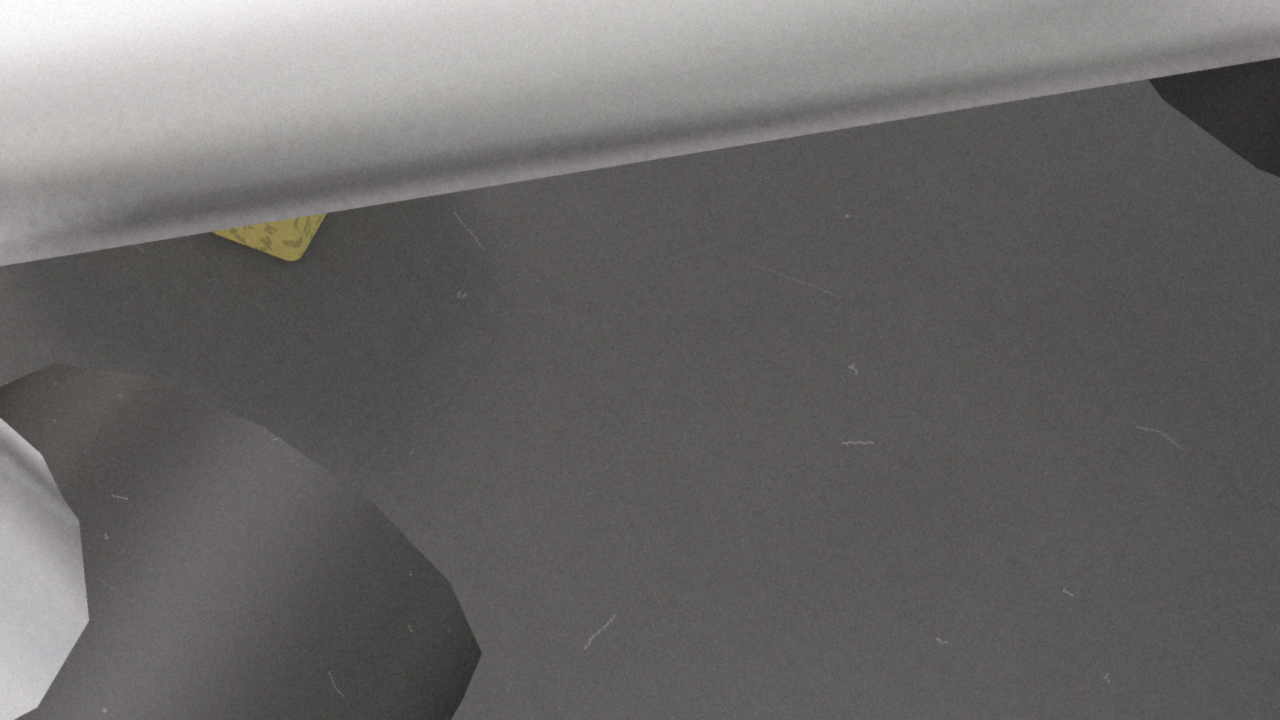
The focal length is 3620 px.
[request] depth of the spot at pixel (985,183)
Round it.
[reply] It's 85 centimeters away.
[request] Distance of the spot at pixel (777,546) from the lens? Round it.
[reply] 79 centimeters.
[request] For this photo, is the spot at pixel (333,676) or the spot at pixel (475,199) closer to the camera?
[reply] The spot at pixel (333,676) is closest.
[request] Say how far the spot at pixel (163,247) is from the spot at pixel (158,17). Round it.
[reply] Around 34 centimeters, point to point.
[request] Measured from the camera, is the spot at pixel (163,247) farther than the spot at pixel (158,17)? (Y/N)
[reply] Y.
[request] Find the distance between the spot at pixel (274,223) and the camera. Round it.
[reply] It's roughly 82 centimeters from the lens.
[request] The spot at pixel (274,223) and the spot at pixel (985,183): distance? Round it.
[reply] roughly 17 centimeters
